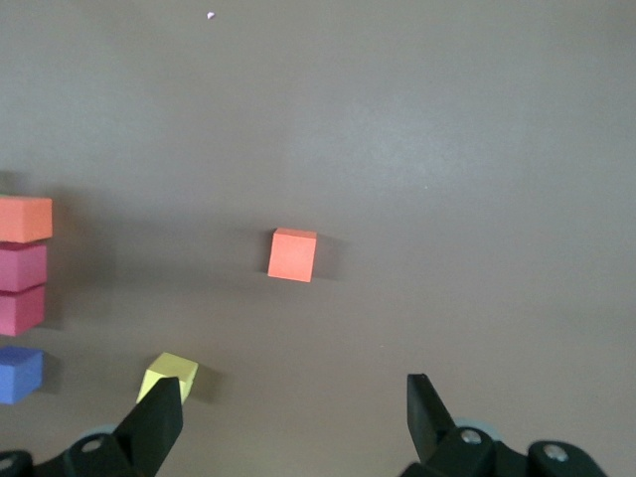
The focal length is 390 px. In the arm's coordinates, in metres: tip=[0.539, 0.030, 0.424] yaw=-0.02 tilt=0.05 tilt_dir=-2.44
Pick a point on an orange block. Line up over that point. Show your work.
Orange block: at (292, 245)
Where the gripper would land: (320, 238)
Error right in the image ≈ -0.037 m
Error up in the image ≈ -0.002 m
Image right, in the arm's axes = (cos(yaw), sin(yaw)) = (cos(-0.02), sin(-0.02)) = (1.000, -0.020)
Image up, in the arm's axes = (-sin(yaw), cos(yaw)) = (0.020, 1.000)
Move = error right · image right + error up · image up = -0.037 · (1.000, -0.020) + (-0.002) · (0.020, 1.000) = (-0.037, -0.001) m
Target = tip + move = (0.539, 0.030) + (-0.037, -0.001) = (0.502, 0.029) m
Length of the move = √((-0.037)² + (-0.001)²) = 0.037 m
Lined up to begin with (within 0.02 m)? 0.037 ≥ 0.02, so no
